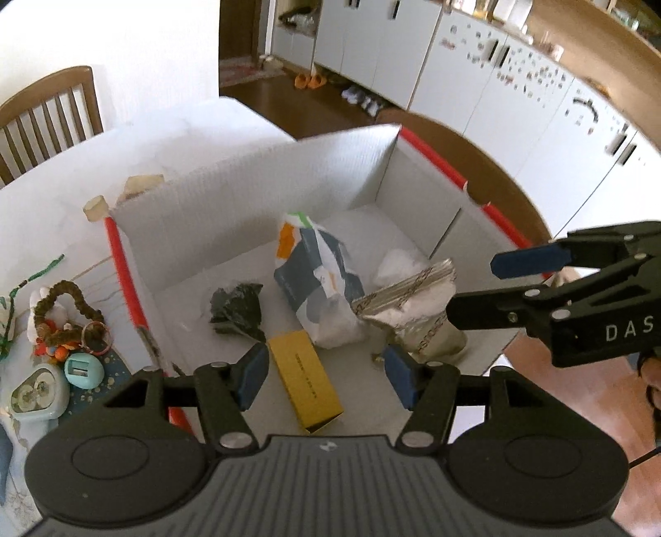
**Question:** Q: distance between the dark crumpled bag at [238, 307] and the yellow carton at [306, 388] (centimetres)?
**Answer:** 8.6

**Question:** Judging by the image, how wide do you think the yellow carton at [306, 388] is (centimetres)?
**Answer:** 3.1

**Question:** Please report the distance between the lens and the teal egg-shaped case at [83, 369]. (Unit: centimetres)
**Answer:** 18.4

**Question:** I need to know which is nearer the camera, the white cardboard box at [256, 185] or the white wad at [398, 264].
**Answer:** white cardboard box

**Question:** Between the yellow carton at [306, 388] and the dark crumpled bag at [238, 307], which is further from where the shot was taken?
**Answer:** dark crumpled bag

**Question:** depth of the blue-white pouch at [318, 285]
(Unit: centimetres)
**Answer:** 21.6

